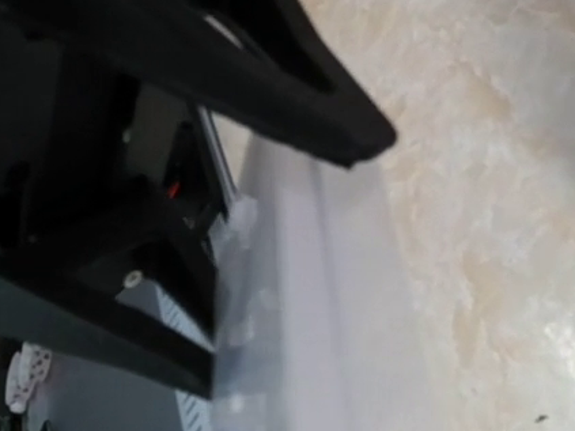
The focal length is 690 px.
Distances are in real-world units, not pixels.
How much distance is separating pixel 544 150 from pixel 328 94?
0.167 m

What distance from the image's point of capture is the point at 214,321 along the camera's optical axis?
0.180m

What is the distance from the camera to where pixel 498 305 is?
27.2 centimetres

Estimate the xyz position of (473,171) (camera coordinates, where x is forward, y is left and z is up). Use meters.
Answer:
(0.304, -0.083, 0.020)

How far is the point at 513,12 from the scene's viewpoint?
304 mm

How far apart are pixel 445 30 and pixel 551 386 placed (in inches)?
7.48

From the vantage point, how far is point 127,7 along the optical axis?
0.121 meters

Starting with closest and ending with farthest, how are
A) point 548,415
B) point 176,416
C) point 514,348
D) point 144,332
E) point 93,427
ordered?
point 144,332
point 548,415
point 514,348
point 176,416
point 93,427

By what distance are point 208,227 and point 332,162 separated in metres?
0.403

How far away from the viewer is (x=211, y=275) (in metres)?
0.192

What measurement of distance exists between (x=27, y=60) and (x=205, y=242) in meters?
0.384

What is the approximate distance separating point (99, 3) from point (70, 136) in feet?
0.200

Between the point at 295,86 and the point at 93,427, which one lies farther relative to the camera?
the point at 93,427

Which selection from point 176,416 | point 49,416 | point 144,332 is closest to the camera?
point 144,332

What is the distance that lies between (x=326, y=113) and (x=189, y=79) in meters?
0.026

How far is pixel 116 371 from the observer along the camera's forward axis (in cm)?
64.1

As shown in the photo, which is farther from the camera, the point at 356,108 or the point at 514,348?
the point at 514,348

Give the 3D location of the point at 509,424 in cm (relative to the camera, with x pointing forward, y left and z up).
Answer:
(25.2, -8.5, -8.1)

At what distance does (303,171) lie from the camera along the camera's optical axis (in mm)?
133

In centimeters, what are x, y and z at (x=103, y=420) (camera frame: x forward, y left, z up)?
(64.4, 17.8, -19.6)

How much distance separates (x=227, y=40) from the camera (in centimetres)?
12.9

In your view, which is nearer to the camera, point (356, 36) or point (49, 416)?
point (356, 36)

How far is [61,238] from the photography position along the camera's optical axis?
0.184 meters
